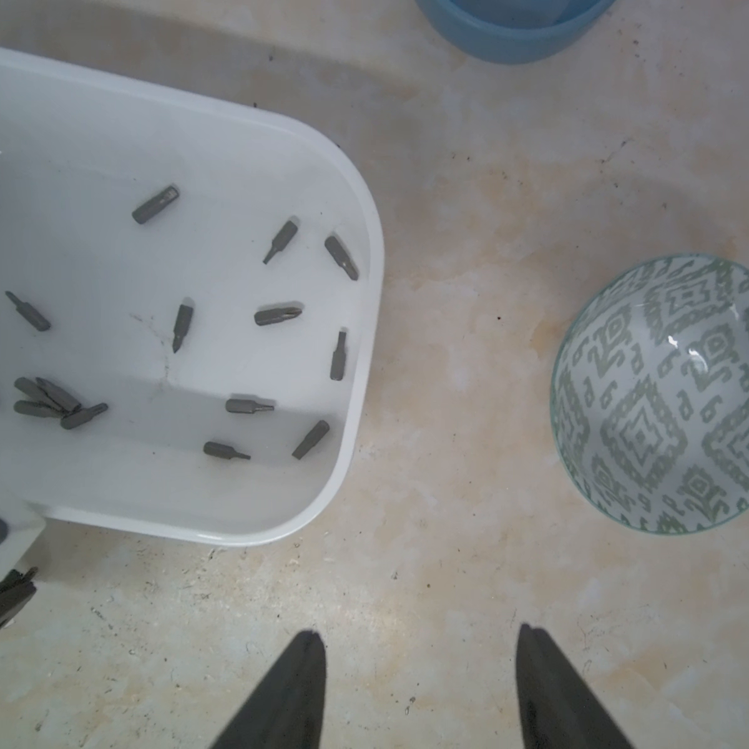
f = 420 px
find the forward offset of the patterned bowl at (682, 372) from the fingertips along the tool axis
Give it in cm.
around 15.1 cm

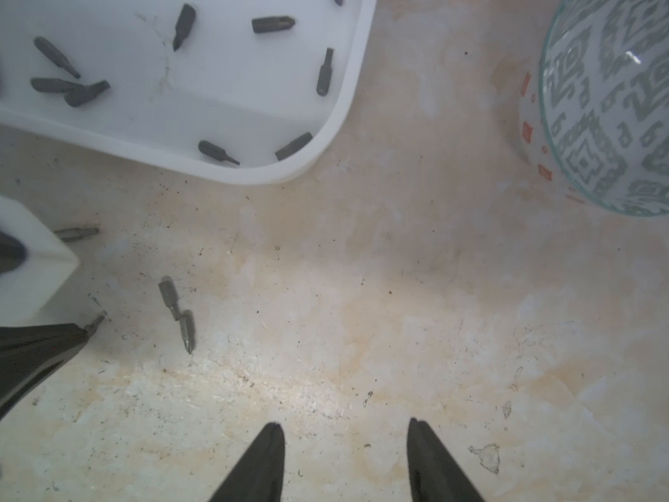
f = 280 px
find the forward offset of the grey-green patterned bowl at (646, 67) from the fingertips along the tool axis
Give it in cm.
around 13.8 cm

